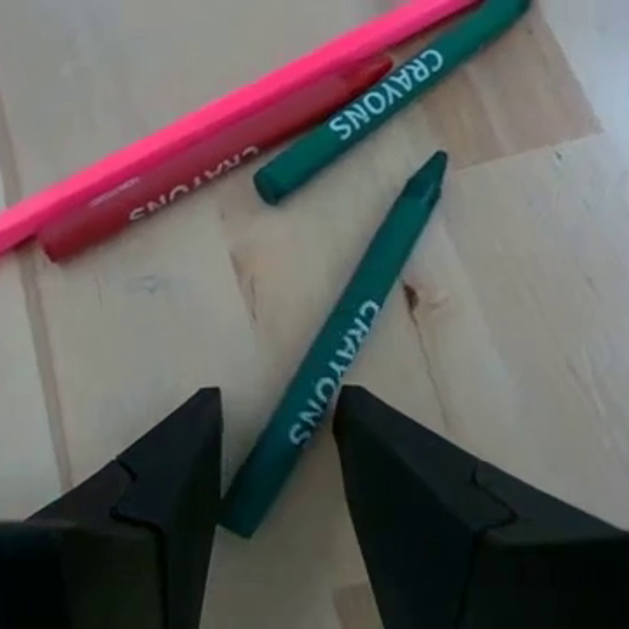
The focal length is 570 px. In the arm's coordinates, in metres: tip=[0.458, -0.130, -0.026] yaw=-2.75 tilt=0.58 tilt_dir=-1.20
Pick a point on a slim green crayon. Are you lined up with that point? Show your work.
Slim green crayon: at (334, 369)
Going straight down, the gripper lands at: (284, 418)
Offset right in the image ≈ 0.005 m
Offset up in the image ≈ 0.005 m
Image right, in the arm's axes = (cos(yaw), sin(yaw)) = (cos(-2.75), sin(-2.75)) = (-0.924, -0.382)
Image up, in the arm's axes = (-sin(yaw), cos(yaw)) = (0.382, -0.924)
Move = offset right × image right + offset up × image up = 0.005 × (-0.924, -0.382) + 0.005 × (0.382, -0.924) = (-0.003, -0.007) m
New position = tip + move = (0.458, -0.130) + (-0.003, -0.007) = (0.455, -0.137) m
Length of the move = √((-0.003)² + (-0.007)²) = 0.008 m
Lined up (within 0.02 m)? 0.008 < 0.02, so yes
